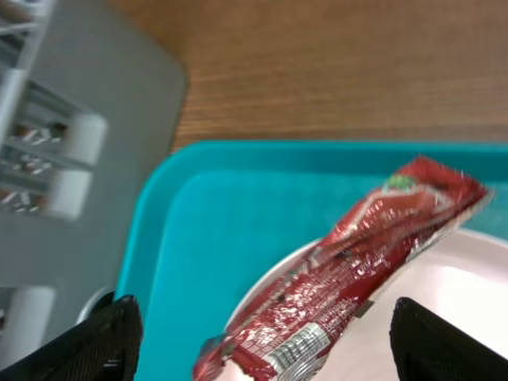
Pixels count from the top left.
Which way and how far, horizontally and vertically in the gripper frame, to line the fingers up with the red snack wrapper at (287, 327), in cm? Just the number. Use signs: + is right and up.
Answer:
[0.9, -3.5]
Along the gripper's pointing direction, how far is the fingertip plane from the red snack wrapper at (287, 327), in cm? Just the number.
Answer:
2.9
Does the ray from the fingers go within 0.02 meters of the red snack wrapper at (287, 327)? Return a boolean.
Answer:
false
